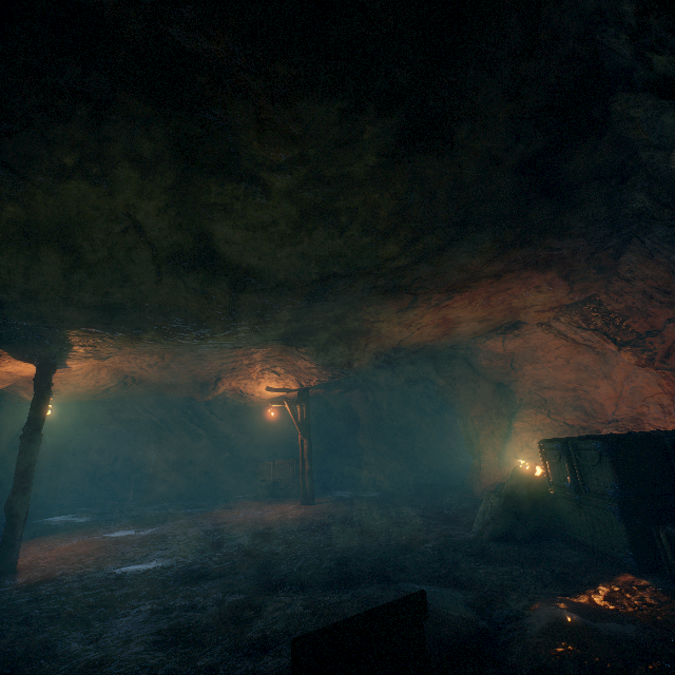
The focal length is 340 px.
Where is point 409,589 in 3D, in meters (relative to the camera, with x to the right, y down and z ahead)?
(1.06, 3.70, 4.97)

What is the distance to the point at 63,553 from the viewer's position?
339 inches

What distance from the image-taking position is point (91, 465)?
950 inches

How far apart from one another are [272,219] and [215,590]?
574 cm

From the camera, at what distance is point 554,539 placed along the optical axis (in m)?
6.57

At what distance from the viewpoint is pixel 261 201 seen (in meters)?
4.25

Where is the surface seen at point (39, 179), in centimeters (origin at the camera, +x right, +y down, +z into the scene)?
(-307, -162, 347)

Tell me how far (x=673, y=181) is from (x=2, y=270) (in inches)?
337

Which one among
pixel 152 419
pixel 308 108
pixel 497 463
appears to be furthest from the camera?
pixel 152 419

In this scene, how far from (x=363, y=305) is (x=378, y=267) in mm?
1921

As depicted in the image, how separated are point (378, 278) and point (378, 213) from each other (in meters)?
1.72

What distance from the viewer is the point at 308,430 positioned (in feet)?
47.5

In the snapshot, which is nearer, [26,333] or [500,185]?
[500,185]

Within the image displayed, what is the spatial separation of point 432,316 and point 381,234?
13.0 feet

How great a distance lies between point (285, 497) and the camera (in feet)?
53.8

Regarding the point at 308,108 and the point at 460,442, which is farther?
the point at 460,442

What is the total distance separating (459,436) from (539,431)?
10339 millimetres

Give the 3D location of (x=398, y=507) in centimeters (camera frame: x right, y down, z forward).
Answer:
(199, 559, 1109)

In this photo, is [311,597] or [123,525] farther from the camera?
[123,525]

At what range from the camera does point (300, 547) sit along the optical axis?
24.4 feet

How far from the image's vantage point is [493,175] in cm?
407

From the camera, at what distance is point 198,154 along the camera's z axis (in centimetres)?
356

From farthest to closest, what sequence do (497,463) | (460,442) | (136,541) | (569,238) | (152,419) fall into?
(460,442) > (152,419) > (497,463) > (136,541) > (569,238)
